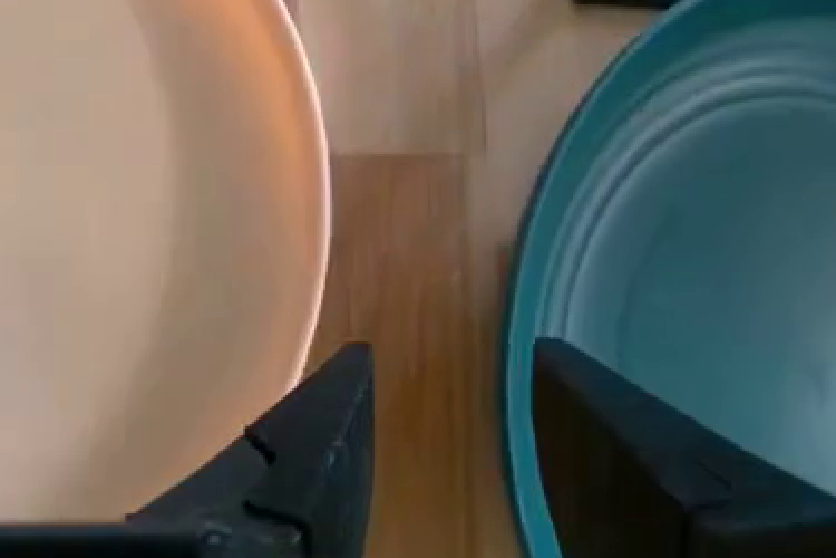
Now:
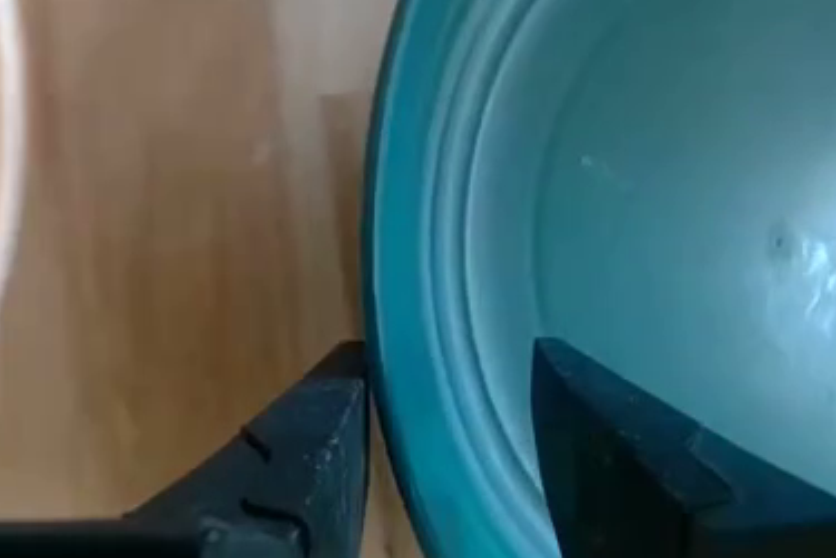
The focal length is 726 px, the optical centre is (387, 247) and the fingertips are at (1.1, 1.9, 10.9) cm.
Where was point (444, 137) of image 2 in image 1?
[557, 265]
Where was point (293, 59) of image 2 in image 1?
[477, 216]
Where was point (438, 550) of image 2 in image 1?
out of view
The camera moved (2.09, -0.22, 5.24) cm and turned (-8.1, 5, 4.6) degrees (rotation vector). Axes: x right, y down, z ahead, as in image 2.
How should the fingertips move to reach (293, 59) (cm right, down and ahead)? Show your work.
In image 1: (477, 216)
Lens distortion: small
Corrected for the turn = (477, 216) rotated by (8.1, -5, -4.6) degrees = (407, 108)
Disparity in x = 407 - 293 = 114 px
Pixels from centre = 407 - 387 = 20 px
Depth = (focal length × move right - pixels from centre × move ahead) / disparity = (726 × 2.09 - 20 × 5.24) / 114 = (1517.34 - 104.8) / 114 = 1412.54 / 114 = 12.4 cm
Right of the camera = (x - centre x) × depth / focal length = (293 - 387) × 12.4 / 726 = -1.6 cm
Down from the camera = (y - centre y) × depth / focal length = (59 - 247) × 12.4 / 726 = -3.2 cm
From the fingertips = (right, down, depth) - fingertips = (-1.6, -3.2, 12.4) - (1.1, 1.9, 10.9) = (-2.7, -5.1, 1.5) cm
Between the fingers? no
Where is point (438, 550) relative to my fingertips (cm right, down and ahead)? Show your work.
In image 1: out of view, so can't triangulate
Depth by eye ≈ 10.8 cm
Right of the camera = (x - centre x) × depth / focal length = (438 - 387) × 10.8 / 726 = 0.8 cm
Down from the camera = (y - centre y) × depth / focal length = (550 - 247) × 10.8 / 726 = 4.5 cm
From the fingertips = (right, down, depth) - fingertips = (0.8, 4.5, 10.8) - (1.1, 1.9, 10.9) = (-0.3, 2.6, -0.1) cm
Between the fingers? no
